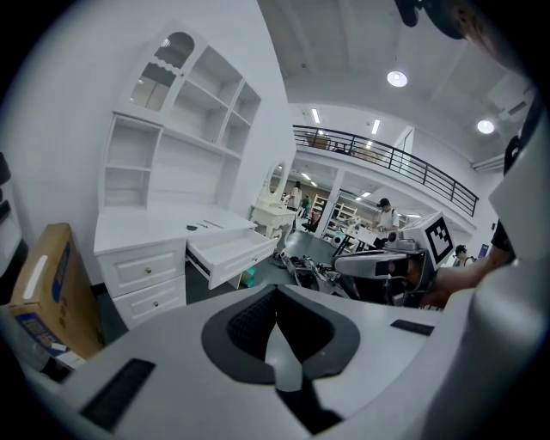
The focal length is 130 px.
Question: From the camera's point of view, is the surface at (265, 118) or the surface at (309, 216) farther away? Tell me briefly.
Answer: It's the surface at (309, 216).

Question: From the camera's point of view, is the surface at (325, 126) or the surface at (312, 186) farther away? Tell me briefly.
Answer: It's the surface at (312, 186).

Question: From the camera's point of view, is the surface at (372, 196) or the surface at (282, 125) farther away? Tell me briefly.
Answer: It's the surface at (372, 196).

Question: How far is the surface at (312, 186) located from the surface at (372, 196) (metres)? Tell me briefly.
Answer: 2.61 meters

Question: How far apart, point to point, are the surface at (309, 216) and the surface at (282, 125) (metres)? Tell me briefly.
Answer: About 3.74 meters, straight-line.

